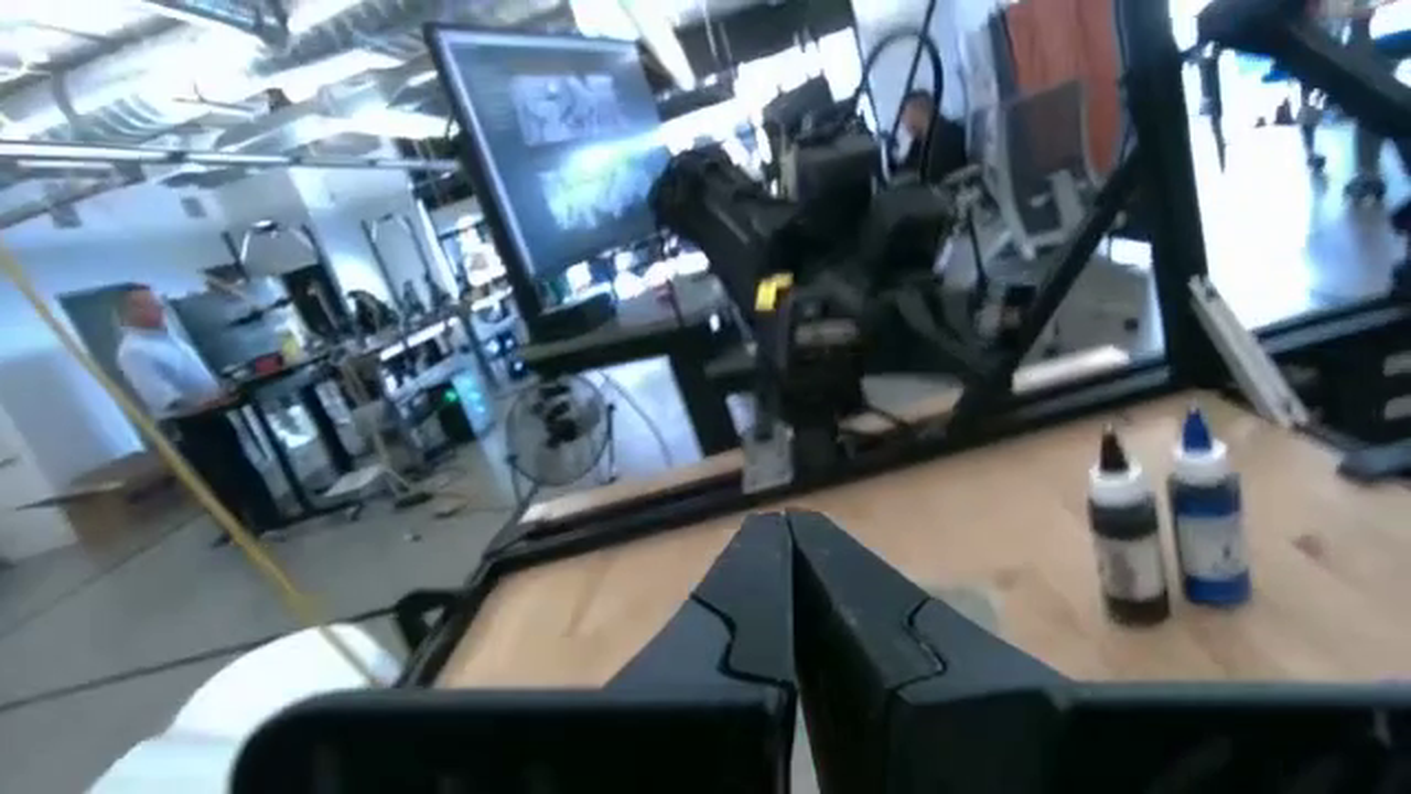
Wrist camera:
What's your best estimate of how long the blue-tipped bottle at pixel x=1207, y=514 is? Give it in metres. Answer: I'd put the blue-tipped bottle at pixel x=1207, y=514 at 0.118 m.
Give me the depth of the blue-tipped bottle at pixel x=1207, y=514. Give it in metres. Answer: Roughly 0.391 m.
